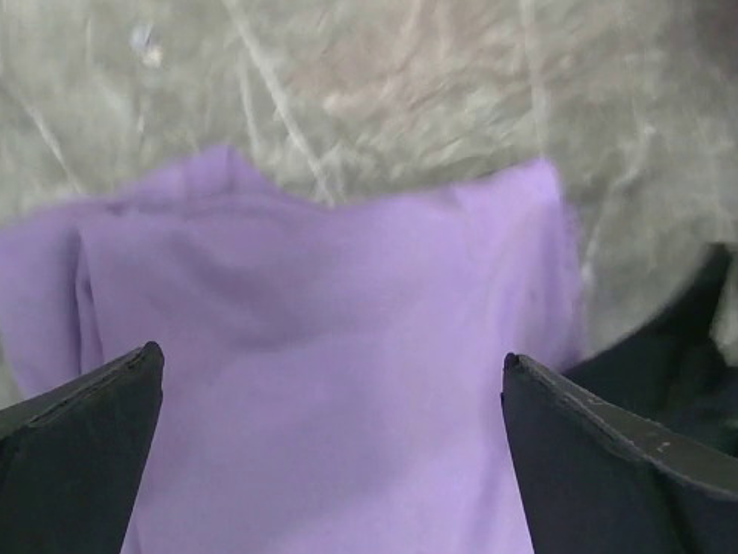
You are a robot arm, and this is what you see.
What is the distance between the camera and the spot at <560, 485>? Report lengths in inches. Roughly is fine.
Roughly 4 in.
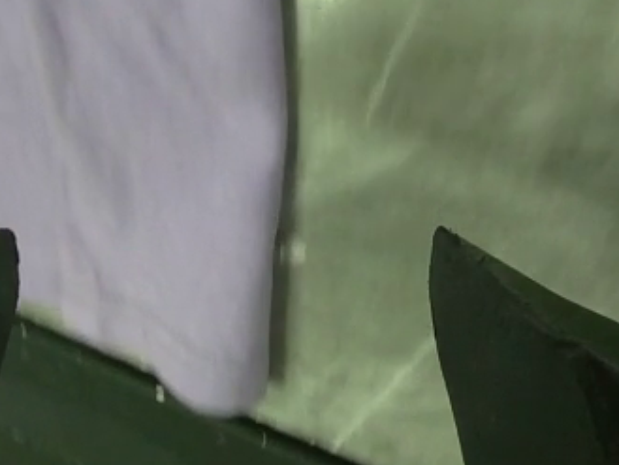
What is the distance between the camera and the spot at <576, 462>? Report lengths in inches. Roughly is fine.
Roughly 3 in.
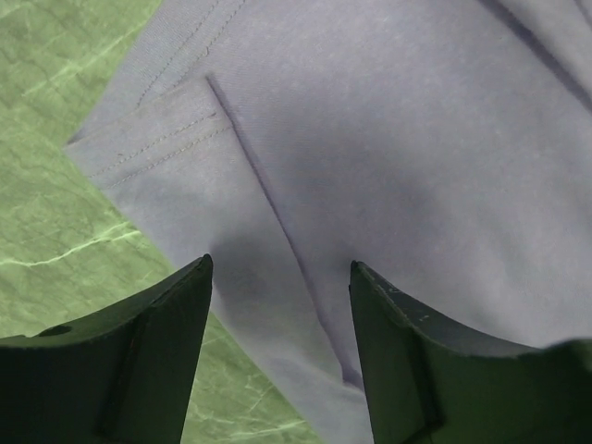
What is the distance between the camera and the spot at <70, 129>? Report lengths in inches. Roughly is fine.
Roughly 6 in.
